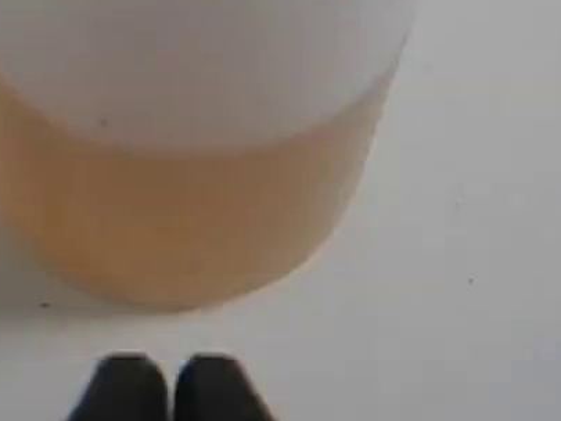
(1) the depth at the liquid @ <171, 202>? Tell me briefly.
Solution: About 19.0 cm from the camera.
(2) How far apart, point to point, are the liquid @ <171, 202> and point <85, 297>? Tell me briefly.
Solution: Roughly 4.4 cm in a straight line.
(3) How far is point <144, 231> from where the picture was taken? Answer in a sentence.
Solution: It's 19.9 cm away.
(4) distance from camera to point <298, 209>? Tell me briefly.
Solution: 20.9 cm, roughly.
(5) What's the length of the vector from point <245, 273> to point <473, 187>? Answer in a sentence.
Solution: My estimate is 5.5 cm.
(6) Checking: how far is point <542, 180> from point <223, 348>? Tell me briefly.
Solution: Estimated: 7.4 cm.
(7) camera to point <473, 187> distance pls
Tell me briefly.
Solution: Somewhere near 25.0 cm.
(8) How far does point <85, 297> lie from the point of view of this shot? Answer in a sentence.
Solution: It's 22.6 cm away.
